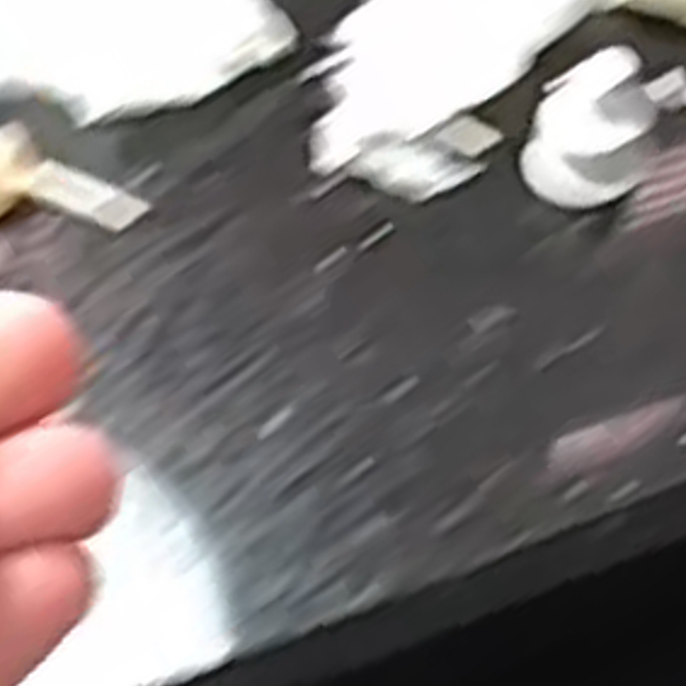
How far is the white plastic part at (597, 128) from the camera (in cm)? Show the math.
Opposite edges: (599, 49), (598, 209)
Physical span ≈ 2.9 cm
Span in the image = √((599 − 598)² + (209 − 49)²) = 160 px
Focal length ≈ 1720 px
Depth = focal length × physical span ÷ span in the image = 1720 × 2.9 ÷ 160 = 31.2 cm
